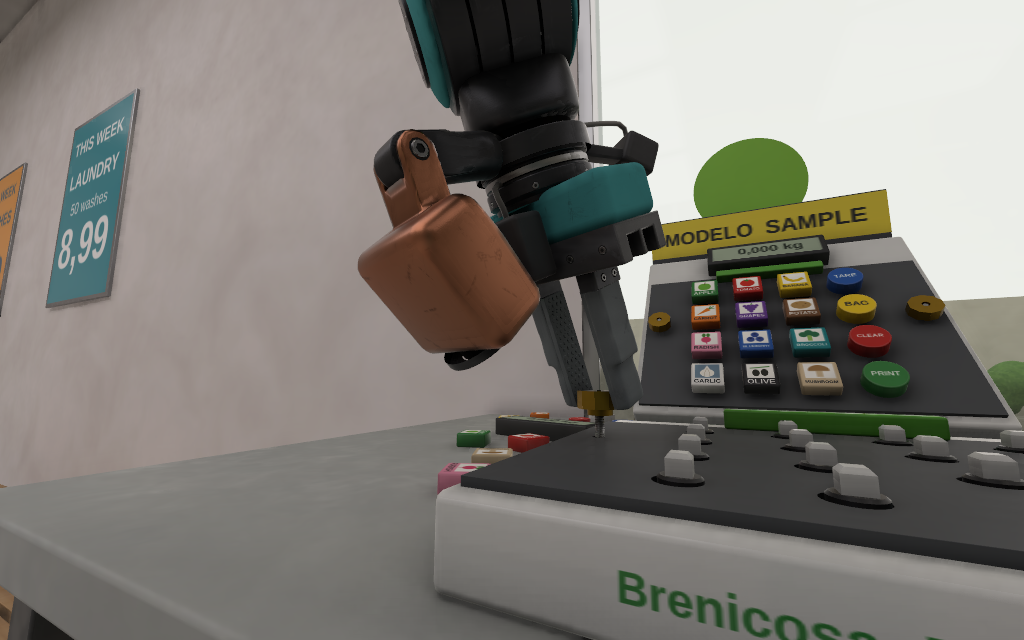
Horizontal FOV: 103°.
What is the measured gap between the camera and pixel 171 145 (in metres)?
1.719

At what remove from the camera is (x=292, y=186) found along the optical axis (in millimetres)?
1293

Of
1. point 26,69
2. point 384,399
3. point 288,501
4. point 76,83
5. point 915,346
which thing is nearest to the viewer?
point 288,501

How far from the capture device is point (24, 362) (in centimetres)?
219.5

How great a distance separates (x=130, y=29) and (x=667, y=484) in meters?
3.206

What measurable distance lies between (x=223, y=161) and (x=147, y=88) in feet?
2.954

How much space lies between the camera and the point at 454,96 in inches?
8.66

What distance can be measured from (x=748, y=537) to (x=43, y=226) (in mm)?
3572

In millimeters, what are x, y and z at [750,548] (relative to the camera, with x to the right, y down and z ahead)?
(60, 57, 103)

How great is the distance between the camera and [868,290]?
47.5cm

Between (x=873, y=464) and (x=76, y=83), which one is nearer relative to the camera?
(x=873, y=464)

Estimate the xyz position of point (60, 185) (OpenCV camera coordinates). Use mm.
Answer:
(-2524, -752, 2289)

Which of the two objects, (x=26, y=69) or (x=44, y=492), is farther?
(x=26, y=69)

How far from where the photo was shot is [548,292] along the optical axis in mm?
263

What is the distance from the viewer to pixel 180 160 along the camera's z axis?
1665 millimetres

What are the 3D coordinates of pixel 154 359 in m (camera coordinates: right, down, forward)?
(-1.359, 0.150, 1.556)

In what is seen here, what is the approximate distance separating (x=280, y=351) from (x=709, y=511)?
132.9cm

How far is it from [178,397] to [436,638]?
1.766 meters

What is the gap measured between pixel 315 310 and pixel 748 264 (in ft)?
3.524

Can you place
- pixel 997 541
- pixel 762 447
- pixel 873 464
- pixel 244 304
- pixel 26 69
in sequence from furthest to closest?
pixel 26 69
pixel 244 304
pixel 762 447
pixel 873 464
pixel 997 541

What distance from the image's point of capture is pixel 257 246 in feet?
4.394

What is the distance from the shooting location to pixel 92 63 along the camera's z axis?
2.301 metres
